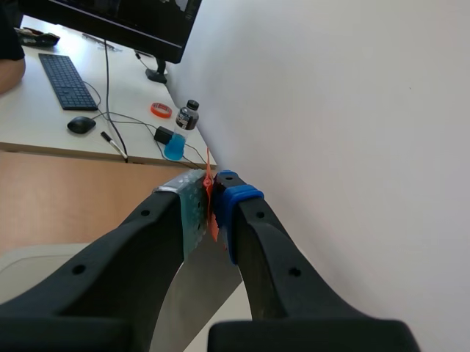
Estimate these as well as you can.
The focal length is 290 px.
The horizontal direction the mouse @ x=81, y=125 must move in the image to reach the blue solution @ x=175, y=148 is right.
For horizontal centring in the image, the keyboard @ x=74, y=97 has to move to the right.
